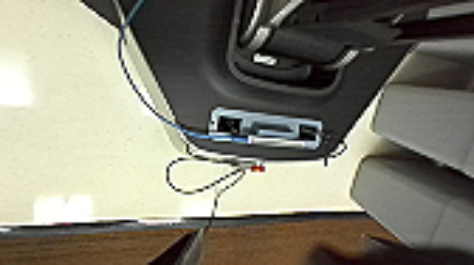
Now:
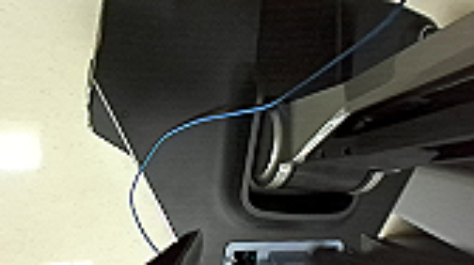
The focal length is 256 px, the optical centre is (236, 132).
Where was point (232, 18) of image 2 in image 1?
out of view
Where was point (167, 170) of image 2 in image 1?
[155, 29]
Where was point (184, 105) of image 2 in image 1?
out of view
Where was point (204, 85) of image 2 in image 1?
out of view
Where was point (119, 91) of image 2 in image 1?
out of view
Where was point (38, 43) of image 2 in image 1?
out of view
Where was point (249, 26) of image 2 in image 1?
out of view
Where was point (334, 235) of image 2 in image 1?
[315, 116]
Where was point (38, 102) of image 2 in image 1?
out of view
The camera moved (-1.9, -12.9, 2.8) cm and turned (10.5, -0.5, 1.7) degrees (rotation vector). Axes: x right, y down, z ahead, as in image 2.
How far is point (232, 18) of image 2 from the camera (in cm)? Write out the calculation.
In image 1: out of view, so can't triangulate
Depth by eye ≈ 40.3 cm
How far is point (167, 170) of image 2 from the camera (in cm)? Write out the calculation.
In image 1: (155, 29)
Lens distortion: small
With the camera's turn undone = (155, 29) rotated by (-10.5, 0.5, -1.7) degrees = (159, 83)
Disparity in y = 83 - 170 = -87 px
Pixels from centre = 83 - 132 = -49 px
Depth = (focal length × move down - pixels from centre × move ahead) / disparity = (256 × (-12.9) - (-49) × 2.8) / (-87) = (-3302.4 - (-137.2)) / (-87) = -3165.2 / (-87) = 36.4 cm
